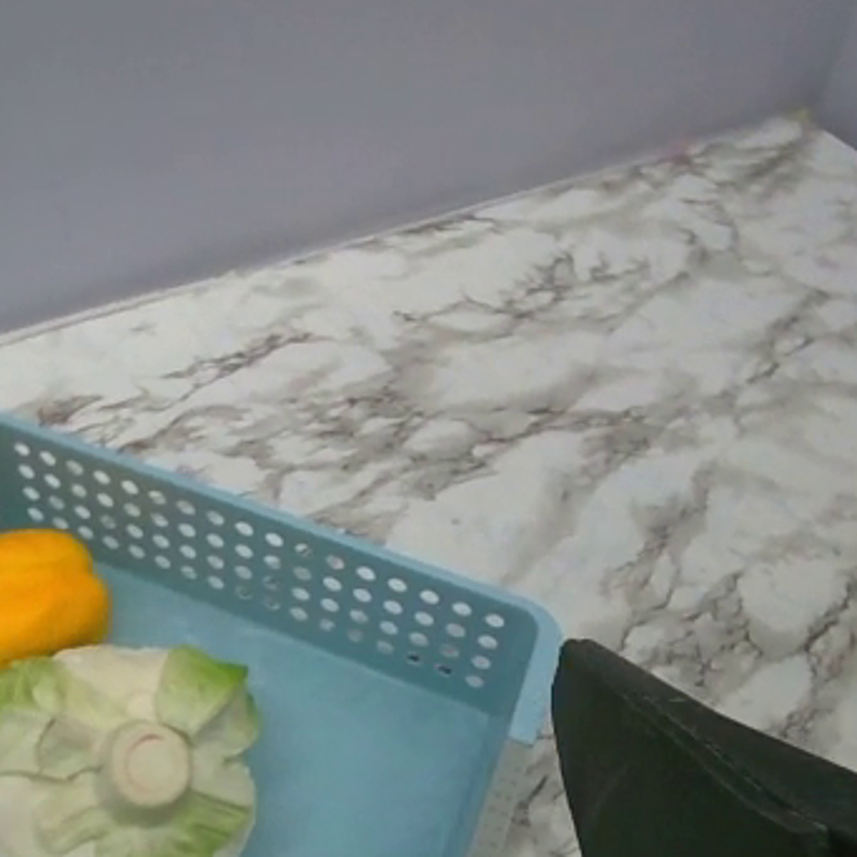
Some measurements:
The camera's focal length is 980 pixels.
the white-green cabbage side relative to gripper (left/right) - Left.
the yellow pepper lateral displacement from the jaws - Left by 11 cm.
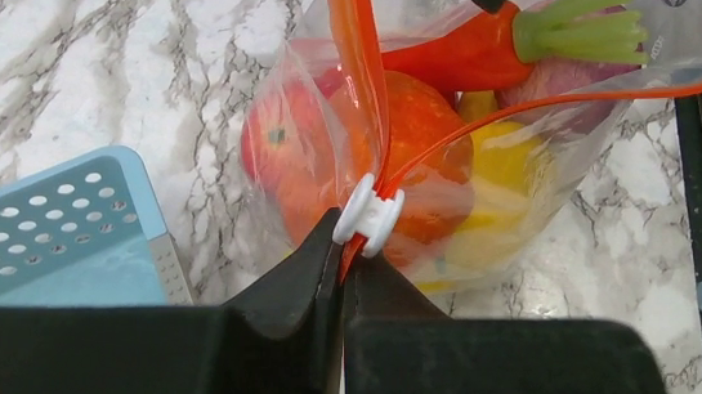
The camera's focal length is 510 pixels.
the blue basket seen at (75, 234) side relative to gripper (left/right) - Left.
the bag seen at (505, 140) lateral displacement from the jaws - Right by 7 cm.
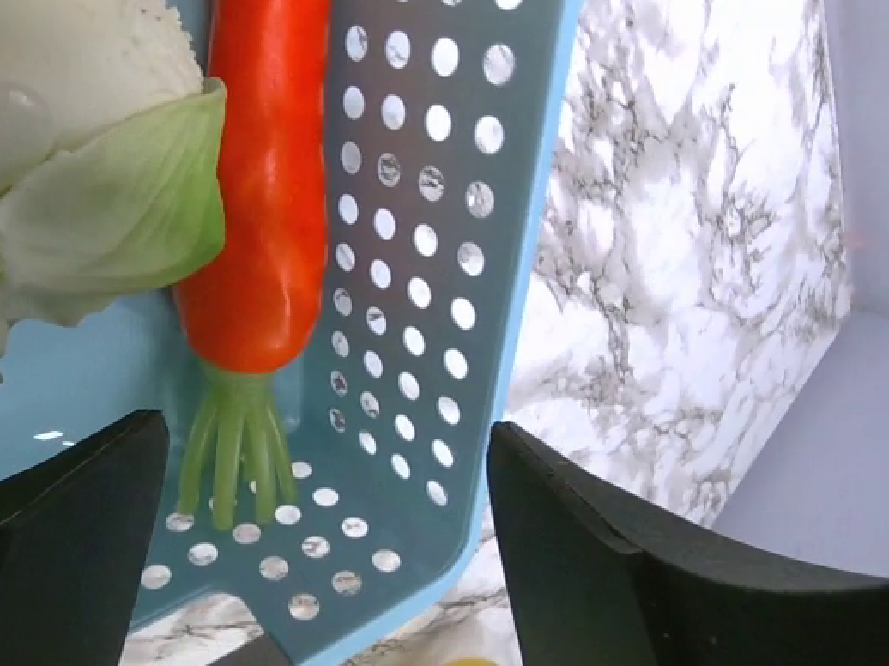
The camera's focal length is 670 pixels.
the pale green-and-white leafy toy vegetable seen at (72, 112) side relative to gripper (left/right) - Left.
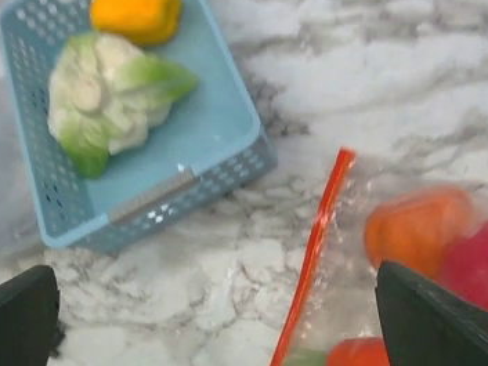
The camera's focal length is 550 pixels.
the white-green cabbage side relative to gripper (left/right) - Left.
